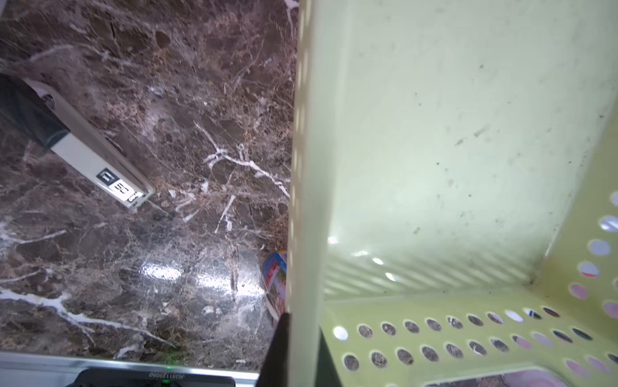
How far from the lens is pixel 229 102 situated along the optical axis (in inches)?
11.92

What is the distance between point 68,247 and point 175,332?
0.161 meters

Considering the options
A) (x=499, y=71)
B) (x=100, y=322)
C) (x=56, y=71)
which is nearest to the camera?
(x=499, y=71)

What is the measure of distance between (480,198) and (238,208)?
271 mm

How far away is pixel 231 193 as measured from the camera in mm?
313

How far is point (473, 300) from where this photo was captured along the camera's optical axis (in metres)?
0.164

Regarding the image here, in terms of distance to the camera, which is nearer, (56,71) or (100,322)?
(56,71)

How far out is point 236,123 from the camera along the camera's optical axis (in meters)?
0.308

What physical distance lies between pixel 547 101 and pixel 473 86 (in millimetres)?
51

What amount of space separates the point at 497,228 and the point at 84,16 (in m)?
0.436

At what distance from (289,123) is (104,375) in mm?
388

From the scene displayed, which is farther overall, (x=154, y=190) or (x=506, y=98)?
(x=154, y=190)

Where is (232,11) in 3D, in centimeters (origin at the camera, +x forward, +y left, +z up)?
(29.5, 10.1, 22.4)

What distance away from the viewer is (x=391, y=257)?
15.1 centimetres

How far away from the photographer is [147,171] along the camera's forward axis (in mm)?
274

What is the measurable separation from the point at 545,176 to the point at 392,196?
4.20 inches

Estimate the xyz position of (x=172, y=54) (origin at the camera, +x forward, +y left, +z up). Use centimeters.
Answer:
(27.3, 16.9, 16.1)

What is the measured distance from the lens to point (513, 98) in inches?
5.26

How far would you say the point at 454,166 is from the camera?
0.141 meters

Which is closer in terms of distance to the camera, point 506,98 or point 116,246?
point 506,98

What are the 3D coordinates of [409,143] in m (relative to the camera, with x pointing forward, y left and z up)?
(0.130, -0.056, 0.027)

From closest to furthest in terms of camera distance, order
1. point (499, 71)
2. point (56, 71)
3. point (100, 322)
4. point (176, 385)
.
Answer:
point (499, 71) < point (56, 71) < point (100, 322) < point (176, 385)

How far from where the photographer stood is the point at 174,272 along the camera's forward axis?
0.963 feet
